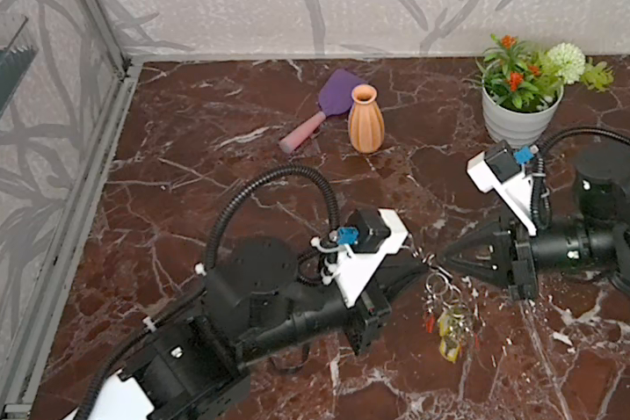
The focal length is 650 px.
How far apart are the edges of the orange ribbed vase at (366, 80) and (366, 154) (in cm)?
12.7
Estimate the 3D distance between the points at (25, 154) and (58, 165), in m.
0.090
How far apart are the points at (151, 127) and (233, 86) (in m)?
0.160
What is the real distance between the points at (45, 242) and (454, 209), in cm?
65.5
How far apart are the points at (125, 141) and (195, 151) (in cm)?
12.6
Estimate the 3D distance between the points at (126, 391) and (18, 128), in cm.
61.4
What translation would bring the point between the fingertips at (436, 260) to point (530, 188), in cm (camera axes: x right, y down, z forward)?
9.1, -8.0, -3.9
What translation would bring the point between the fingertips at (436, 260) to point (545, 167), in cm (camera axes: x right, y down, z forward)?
10.5, -10.1, -4.1
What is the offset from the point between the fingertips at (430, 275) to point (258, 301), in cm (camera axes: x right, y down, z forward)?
-14.5, -1.5, -14.9
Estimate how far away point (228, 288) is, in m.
0.508
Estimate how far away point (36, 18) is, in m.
1.018
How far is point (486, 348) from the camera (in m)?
0.884
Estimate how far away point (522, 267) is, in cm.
61.9
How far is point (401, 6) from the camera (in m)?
1.188
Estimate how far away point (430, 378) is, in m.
0.859
